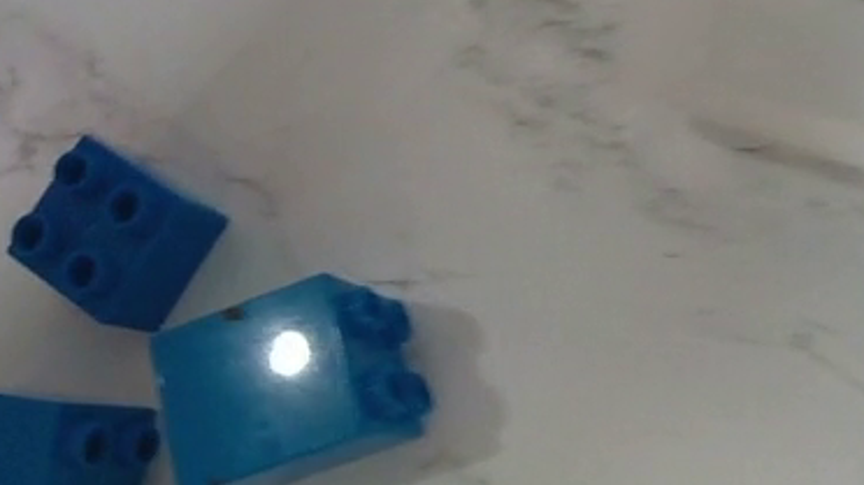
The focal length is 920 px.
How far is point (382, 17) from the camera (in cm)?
21.5
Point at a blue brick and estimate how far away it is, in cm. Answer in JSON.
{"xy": [284, 386], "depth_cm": 16.7}
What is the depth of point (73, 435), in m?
0.176
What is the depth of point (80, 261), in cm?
19.2
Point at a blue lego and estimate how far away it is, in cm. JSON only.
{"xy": [19, 483], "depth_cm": 17.3}
